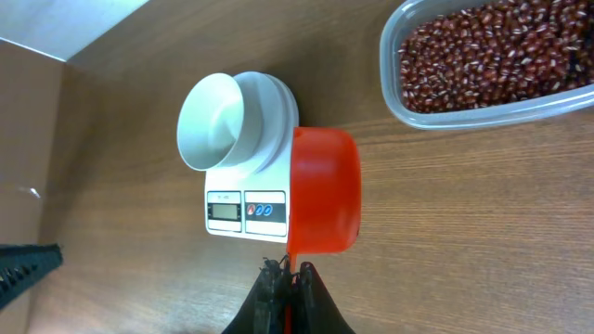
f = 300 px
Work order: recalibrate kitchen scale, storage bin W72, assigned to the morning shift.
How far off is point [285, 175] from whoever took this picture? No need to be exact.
37 cm from the camera.

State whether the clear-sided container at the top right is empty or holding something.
Holding something

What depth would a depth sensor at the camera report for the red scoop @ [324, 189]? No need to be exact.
About 9 cm from the camera.

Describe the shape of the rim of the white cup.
The rim of the white cup is round.

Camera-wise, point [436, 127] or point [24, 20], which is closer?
The nearer one is point [436, 127].

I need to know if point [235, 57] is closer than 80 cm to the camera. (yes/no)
Yes.

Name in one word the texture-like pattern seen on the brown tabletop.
Woodgrain

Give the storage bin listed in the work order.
The storage bin listed is W72.

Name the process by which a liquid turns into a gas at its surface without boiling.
Evaporation

